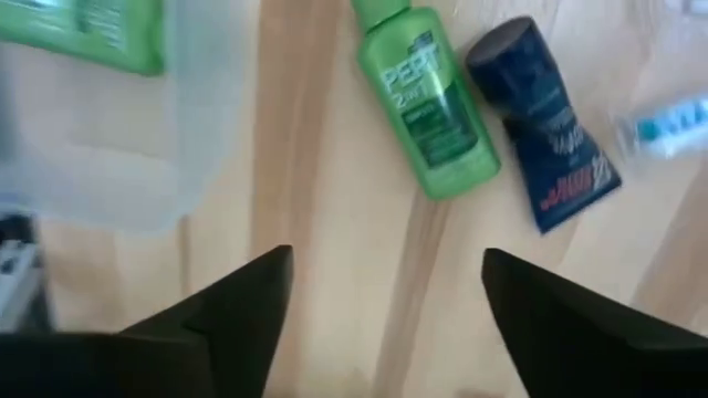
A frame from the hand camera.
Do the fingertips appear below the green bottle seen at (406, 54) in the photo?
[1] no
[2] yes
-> [2]
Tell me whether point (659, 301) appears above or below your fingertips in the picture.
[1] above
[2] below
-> [2]
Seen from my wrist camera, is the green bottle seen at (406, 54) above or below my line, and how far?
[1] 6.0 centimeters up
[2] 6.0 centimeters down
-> [1]
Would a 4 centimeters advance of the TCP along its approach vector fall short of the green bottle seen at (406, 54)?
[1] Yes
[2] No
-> [1]
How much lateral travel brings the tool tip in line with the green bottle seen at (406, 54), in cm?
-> 1.0 centimeters right
